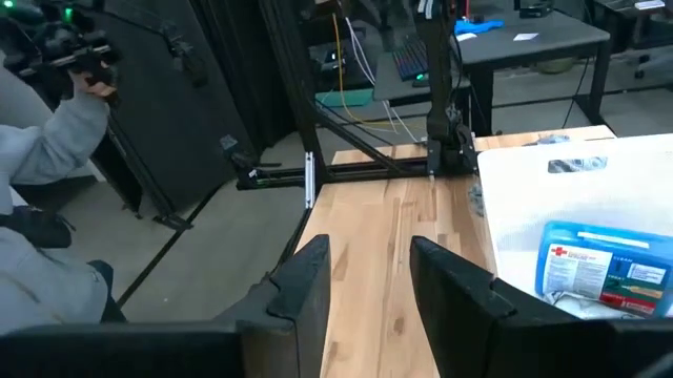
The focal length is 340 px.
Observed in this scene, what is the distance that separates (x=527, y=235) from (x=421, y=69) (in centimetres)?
94.5

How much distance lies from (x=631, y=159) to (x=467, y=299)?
0.60 metres

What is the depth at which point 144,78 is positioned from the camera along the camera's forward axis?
2.30m

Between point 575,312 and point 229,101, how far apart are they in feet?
9.34

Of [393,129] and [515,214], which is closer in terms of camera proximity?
[515,214]

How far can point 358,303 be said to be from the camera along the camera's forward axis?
62.8 centimetres

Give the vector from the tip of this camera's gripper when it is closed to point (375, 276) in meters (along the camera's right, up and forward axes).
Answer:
(0.054, -0.153, 0.561)

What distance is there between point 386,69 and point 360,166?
75.2cm

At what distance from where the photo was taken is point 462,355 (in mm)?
71

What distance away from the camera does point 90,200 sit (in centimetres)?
346.3

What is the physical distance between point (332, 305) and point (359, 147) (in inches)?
17.01

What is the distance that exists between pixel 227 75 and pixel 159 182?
1.03 meters

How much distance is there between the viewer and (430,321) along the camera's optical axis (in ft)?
0.30

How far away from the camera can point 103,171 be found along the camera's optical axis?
267.1cm

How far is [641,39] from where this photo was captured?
2.79 metres

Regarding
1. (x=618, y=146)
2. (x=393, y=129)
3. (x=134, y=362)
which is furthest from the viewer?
(x=393, y=129)

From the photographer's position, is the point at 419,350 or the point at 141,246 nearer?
the point at 419,350

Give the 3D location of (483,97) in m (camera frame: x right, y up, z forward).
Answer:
(0.525, 0.345, 1.273)

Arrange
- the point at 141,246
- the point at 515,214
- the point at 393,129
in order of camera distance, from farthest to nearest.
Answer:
the point at 393,129
the point at 141,246
the point at 515,214

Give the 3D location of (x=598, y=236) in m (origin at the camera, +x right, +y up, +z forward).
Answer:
(0.342, -0.064, 0.452)

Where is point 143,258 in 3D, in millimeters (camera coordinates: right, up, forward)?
(-1446, -506, 2454)

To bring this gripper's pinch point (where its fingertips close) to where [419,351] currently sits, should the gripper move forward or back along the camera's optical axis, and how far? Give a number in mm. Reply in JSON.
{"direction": "forward", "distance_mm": 420}

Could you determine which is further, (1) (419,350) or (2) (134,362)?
(1) (419,350)

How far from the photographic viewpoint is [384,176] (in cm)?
94.9

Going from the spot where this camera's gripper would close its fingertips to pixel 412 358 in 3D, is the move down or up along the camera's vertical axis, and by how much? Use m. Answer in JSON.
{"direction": "down", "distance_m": 0.243}

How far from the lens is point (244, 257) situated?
2.24m

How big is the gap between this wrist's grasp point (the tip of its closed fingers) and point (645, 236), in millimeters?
503
